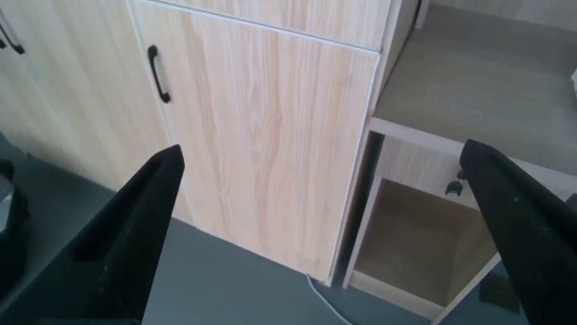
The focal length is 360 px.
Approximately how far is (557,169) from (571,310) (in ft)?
1.797

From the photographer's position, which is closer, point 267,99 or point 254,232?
point 267,99

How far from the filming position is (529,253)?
0.092 m

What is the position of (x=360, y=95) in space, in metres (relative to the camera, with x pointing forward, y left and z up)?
(0.567, -0.113, 0.104)

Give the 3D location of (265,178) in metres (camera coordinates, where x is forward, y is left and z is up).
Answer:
(0.829, 0.054, -0.038)

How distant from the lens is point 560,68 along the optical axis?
0.682 m

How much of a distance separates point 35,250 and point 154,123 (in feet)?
2.546

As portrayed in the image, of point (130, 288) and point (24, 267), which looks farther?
point (24, 267)

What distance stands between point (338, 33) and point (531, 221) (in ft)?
1.534

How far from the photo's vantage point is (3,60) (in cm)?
100.5

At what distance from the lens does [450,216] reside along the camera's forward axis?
3.660 feet

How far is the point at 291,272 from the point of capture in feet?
3.755

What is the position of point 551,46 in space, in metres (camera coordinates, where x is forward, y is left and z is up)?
(0.733, -0.534, 0.236)

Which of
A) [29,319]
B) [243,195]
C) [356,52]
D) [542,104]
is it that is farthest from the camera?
[243,195]

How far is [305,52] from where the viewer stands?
1.828 feet

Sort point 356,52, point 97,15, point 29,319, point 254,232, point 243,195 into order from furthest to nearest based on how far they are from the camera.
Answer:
1. point 254,232
2. point 243,195
3. point 97,15
4. point 356,52
5. point 29,319

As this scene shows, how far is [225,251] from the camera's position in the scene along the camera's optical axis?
1191 millimetres

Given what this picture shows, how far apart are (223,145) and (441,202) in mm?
734

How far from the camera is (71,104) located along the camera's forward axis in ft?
3.297

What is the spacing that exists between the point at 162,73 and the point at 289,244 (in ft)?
1.807

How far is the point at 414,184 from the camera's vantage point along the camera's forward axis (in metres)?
0.664

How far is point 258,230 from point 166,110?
0.417 m

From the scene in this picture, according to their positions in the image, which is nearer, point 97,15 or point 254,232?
point 97,15
